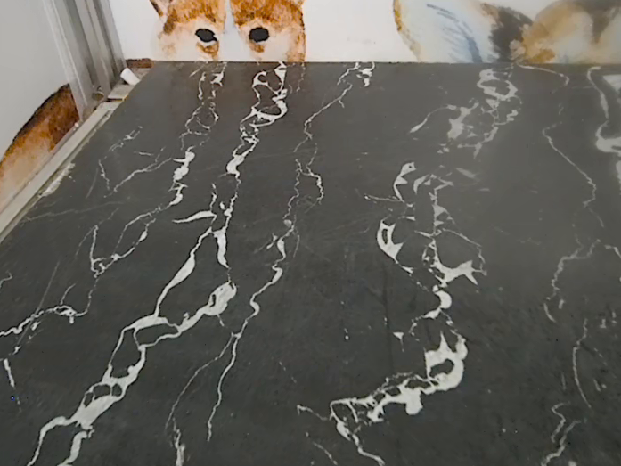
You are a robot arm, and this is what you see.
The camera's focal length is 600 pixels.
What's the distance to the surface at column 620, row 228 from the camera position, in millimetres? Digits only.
295
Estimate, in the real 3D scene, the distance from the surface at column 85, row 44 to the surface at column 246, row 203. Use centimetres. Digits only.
26.6
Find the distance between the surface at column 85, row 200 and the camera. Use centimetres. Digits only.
35.1
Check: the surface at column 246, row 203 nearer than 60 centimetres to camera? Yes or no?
Yes.
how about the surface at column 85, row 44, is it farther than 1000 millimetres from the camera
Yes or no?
No.
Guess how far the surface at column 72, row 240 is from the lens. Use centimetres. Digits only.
32.4
